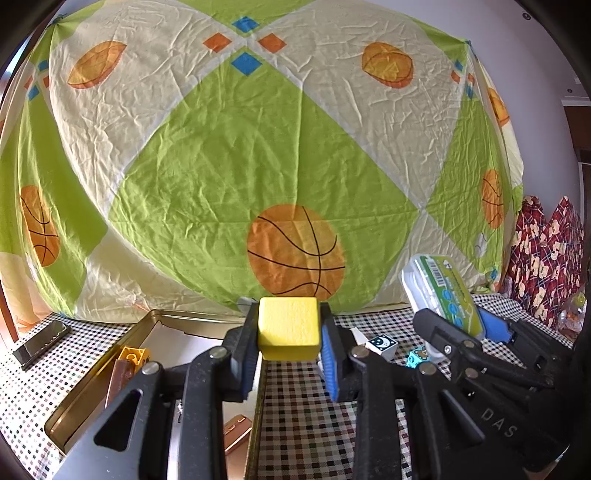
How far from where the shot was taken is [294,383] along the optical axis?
0.817ft

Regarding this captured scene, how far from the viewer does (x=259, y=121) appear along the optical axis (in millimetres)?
279

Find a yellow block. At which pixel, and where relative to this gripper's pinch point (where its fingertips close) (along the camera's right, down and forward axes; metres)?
[288,328], offset (0.000, -0.001, -0.035)

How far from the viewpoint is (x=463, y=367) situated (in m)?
0.071

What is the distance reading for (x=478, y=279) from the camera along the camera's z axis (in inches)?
17.27

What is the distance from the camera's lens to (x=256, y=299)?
0.347 m

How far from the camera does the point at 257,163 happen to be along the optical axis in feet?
0.958

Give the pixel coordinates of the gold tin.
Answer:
(89, 384)

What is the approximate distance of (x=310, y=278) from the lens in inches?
13.59

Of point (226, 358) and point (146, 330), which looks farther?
point (146, 330)

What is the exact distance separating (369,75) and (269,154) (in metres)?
0.245

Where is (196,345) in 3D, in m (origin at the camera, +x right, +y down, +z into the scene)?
(-0.141, 0.142, 0.303)

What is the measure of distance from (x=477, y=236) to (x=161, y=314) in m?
0.697

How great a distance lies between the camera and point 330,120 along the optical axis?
0.976 feet

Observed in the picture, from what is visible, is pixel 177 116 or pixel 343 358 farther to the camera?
pixel 177 116

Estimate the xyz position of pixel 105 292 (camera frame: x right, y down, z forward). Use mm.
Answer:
(-333, 74, 305)

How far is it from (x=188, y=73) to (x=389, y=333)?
0.536 meters

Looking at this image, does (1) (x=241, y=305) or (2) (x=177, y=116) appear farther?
(1) (x=241, y=305)

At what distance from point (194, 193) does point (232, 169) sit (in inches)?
2.46
